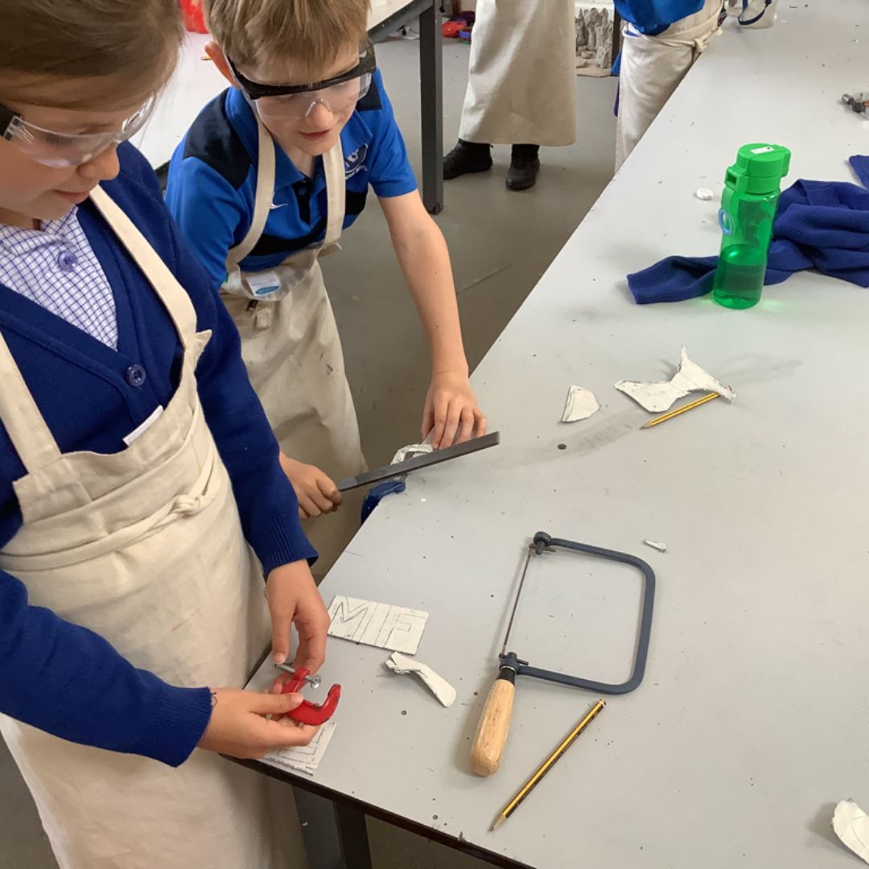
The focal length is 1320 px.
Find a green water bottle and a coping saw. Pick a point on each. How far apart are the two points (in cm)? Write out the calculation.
Green water bottle: pixel (748, 221), depth ≈ 181.7 cm
Coping saw: pixel (516, 666), depth ≈ 132.9 cm
Difference in the image plane ≈ 63.1 cm
Depth difference = 181.7 − 132.9 = 48.8 cm
Straight-line distance = √(difference in the image plane² + depth difference²) = √(63.1² + 48.8²) = 79.8 cm
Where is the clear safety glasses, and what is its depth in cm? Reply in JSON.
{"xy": [310, 93], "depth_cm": 150.2}
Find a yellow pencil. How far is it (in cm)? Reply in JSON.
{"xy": [546, 767], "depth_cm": 125.8}
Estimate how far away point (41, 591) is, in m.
1.250
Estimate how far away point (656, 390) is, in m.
1.669
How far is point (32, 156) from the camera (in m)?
1.086
